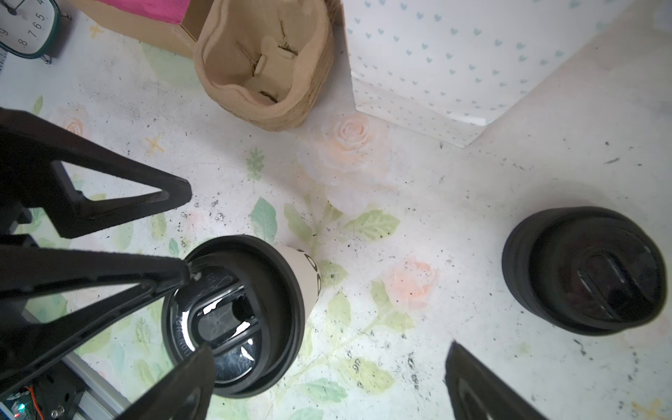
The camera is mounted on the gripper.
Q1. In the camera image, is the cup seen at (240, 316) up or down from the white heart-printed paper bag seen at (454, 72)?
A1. Down.

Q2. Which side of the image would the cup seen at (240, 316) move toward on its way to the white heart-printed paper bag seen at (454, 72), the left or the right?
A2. Right.

